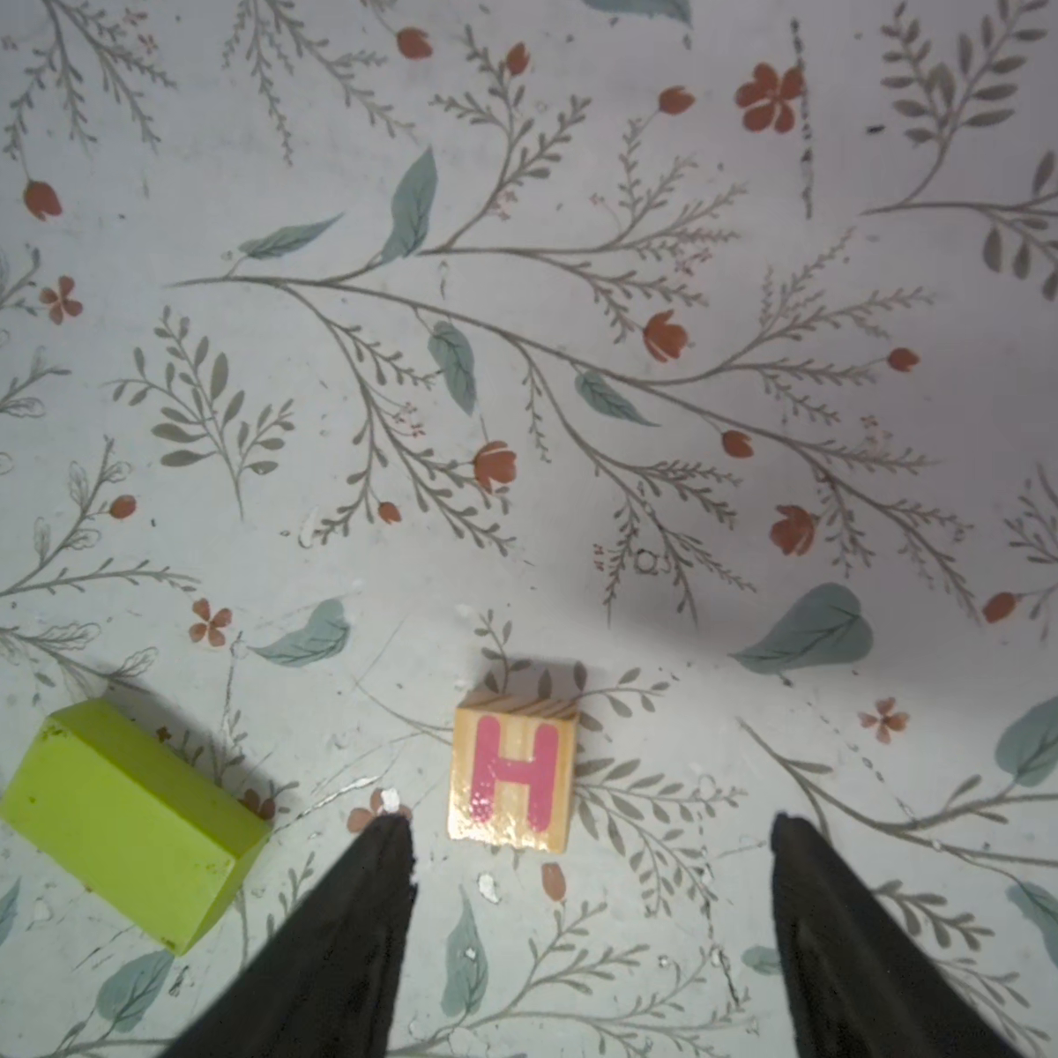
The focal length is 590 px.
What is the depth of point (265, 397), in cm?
15.8
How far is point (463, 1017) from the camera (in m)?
0.16
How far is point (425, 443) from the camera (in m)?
0.15
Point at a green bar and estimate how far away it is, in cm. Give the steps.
Pixel: (130, 825)
Opposite edges: (31, 745), (234, 897)
Span in the image = √((234 − 31)² + (897 − 745)²) = 254 px
Real span ≈ 6.3 cm
Distance from the camera = focal length × real span ÷ span in the image = 590 × 6.3 ÷ 254 = 14.6 cm
